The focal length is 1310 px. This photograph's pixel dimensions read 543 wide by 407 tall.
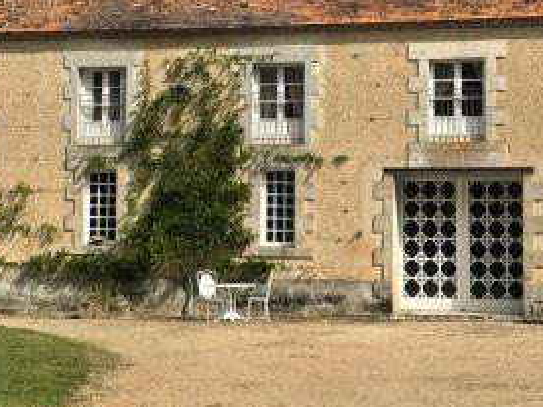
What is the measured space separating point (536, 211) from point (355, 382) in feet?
24.7

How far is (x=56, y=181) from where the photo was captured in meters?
21.7

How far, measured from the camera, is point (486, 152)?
2010 cm

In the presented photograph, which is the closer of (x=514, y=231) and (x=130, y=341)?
(x=130, y=341)

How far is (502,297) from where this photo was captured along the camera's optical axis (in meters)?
20.5

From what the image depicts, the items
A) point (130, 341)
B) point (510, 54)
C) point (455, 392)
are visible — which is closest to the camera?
point (455, 392)

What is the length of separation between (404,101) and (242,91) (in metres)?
2.63

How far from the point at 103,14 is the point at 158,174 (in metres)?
2.82

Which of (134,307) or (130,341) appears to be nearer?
(130,341)

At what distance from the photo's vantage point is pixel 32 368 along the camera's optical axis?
1353 cm

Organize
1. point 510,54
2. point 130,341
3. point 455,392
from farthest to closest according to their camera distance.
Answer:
point 510,54 > point 130,341 > point 455,392

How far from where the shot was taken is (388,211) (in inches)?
805

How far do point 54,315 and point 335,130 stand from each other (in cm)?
551

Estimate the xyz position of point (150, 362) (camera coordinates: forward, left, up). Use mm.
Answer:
(14761, 1354, -1774)

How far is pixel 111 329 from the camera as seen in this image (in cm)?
1871

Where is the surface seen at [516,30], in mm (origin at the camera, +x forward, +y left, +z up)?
(19931, -3728, 2636)

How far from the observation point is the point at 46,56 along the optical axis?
21640 millimetres

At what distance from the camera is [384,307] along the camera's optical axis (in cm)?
2032

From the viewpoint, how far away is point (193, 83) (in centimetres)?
2127

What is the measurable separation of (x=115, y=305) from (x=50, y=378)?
849 cm

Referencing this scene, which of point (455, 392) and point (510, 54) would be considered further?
point (510, 54)

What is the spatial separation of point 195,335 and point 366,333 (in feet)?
7.60

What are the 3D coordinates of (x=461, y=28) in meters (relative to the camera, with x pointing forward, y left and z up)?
(20.13, -2.92, 2.70)
